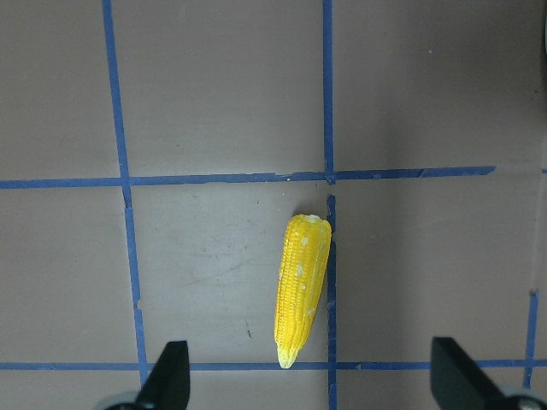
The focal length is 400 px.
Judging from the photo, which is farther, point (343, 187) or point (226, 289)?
point (226, 289)

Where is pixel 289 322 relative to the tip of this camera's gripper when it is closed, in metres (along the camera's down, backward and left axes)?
(0.073, -0.280, -0.002)

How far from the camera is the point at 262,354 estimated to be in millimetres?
504

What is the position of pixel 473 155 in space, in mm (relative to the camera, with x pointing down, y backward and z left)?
(-55, -445, -220)

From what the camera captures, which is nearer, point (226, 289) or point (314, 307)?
point (314, 307)

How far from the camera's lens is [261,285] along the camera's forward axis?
0.488 m

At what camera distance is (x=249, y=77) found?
1.449ft

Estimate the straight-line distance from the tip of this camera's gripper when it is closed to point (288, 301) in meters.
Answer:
0.279

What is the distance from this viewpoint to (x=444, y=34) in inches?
16.66

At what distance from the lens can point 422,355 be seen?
1.613 ft

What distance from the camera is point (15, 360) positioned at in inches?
20.49

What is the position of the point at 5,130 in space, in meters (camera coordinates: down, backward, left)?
(-0.088, -0.465, 0.321)

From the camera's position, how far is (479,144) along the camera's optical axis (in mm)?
442

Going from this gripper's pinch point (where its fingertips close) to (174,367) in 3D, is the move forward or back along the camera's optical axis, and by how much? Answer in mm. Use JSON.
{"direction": "back", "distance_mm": 34}

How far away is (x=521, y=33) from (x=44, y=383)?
2.360 ft

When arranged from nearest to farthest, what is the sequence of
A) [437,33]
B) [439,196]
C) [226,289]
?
[437,33]
[439,196]
[226,289]

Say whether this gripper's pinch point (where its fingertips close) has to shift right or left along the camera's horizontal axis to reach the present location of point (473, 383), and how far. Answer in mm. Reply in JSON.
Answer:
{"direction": "right", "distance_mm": 45}

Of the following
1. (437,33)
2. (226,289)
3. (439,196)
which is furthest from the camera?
(226,289)

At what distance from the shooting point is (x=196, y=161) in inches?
18.21

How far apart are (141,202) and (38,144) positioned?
138mm

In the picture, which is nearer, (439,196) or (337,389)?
(439,196)

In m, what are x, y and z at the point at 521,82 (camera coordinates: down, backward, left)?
(-0.133, -0.429, -0.266)

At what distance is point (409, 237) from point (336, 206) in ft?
0.310

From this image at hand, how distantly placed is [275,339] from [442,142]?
0.967 feet

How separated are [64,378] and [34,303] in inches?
4.32

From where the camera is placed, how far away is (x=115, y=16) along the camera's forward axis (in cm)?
43.6

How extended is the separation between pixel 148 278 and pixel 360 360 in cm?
28.5
